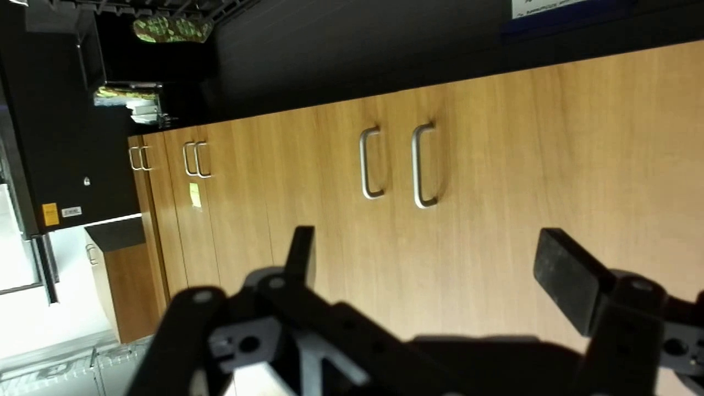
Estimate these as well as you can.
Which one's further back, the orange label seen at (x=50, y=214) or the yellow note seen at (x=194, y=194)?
the orange label

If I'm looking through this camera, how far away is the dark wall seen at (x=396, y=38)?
92.9 cm

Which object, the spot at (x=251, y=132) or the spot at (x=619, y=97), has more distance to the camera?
the spot at (x=251, y=132)

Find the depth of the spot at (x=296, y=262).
12.7 cm

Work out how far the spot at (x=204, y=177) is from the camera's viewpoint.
114.8 cm

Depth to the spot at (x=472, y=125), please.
47.2 cm

